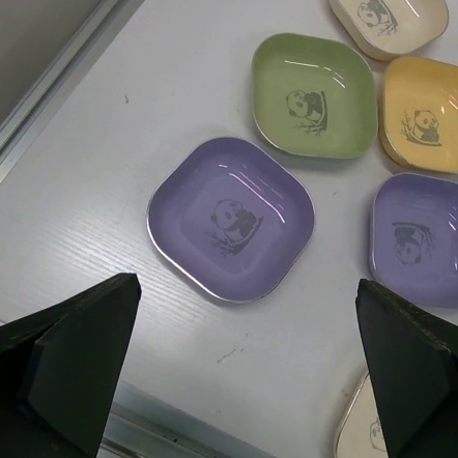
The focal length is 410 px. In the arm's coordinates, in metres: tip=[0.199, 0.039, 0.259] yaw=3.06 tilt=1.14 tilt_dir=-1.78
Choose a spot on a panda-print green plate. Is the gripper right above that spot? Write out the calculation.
Panda-print green plate: at (315, 92)
Going straight down, the gripper lands at: (185, 318)
Error right in the image: about 0.134 m
Error up in the image: about 0.259 m
Image right, in the arm's axes = (cos(yaw), sin(yaw)) = (cos(3.06), sin(3.06)) = (-0.997, 0.082)
Image up, in the arm's axes = (-sin(yaw), cos(yaw)) = (-0.082, -0.997)
Move = error right * image right + error up * image up = 0.134 * (-0.997, 0.082) + 0.259 * (-0.082, -0.997) = (-0.155, -0.247) m
Target = tip + move = (0.199, 0.039) + (-0.155, -0.247) = (0.044, -0.208) m
Length of the move = sqrt((-0.155)^2 + (-0.247)^2) = 0.292 m
Lined up (within 0.02 m)? 0.292 >= 0.02, so no
